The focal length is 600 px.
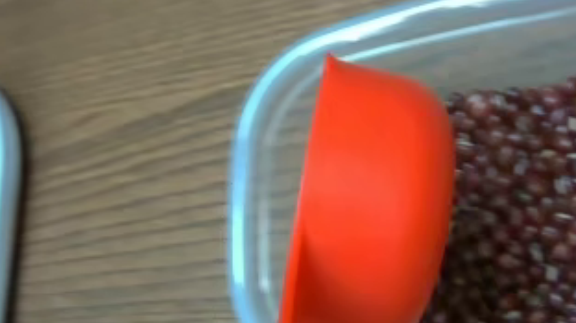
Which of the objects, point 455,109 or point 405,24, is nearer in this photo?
point 405,24

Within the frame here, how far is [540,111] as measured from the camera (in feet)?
0.66

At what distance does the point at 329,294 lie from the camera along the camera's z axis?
118mm

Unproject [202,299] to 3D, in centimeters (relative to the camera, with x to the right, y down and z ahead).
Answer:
(-3.9, 6.4, 27.3)

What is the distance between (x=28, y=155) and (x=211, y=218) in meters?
0.14

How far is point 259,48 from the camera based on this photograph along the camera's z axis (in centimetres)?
30.0

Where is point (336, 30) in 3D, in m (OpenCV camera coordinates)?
(0.015, -0.041, 0.192)

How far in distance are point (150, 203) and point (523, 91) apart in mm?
184

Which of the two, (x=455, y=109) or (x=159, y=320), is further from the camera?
(x=159, y=320)

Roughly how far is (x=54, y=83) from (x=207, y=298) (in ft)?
0.57

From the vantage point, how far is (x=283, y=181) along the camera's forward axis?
20.3 centimetres

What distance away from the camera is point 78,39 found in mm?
363

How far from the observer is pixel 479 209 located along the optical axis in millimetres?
206

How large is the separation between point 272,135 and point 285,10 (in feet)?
0.38

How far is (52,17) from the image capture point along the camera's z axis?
380 mm

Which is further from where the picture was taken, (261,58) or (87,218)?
(87,218)

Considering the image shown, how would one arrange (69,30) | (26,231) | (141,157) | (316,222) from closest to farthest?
1. (316,222)
2. (141,157)
3. (26,231)
4. (69,30)

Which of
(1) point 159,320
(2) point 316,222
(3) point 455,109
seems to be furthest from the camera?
(1) point 159,320

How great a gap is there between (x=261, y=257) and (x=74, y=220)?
0.17 metres

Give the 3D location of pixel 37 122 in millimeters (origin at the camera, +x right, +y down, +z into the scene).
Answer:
(-148, -23, 358)

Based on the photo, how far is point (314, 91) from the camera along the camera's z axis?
205 mm

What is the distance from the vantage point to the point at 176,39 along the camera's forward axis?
0.33m

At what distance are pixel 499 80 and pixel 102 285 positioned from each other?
0.697 ft
